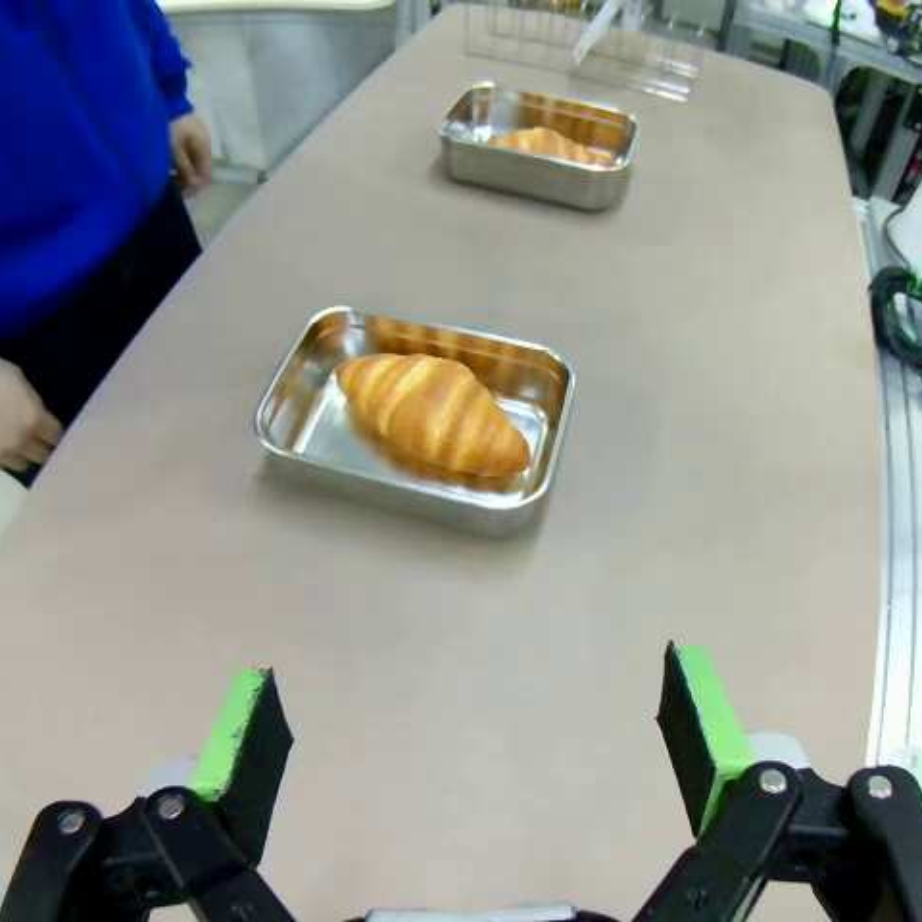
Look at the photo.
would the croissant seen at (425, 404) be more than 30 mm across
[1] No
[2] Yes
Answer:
2
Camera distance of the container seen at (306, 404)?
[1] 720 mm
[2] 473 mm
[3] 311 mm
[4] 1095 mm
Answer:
2
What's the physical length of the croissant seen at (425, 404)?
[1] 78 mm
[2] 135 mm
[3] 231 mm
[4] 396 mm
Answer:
2
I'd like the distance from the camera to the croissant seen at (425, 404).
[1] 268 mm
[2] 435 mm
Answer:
2
